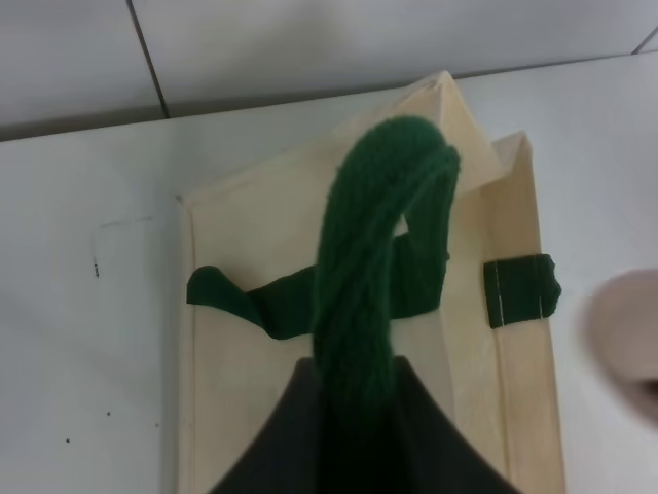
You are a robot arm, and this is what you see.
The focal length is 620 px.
depth at the surface at (635, 271) - 50.0 cm
depth at the surface at (464, 81) - 52.7 cm
depth at the surface at (230, 291) - 45.0 cm
depth at the surface at (543, 74) - 53.5 cm
depth at the surface at (104, 233) - 46.7 cm
depth at the surface at (42, 455) - 42.5 cm
distance camera to the surface at (35, 431) - 42.9 cm
Euclidean distance the surface at (464, 81) to the surface at (42, 455) - 42.7 cm
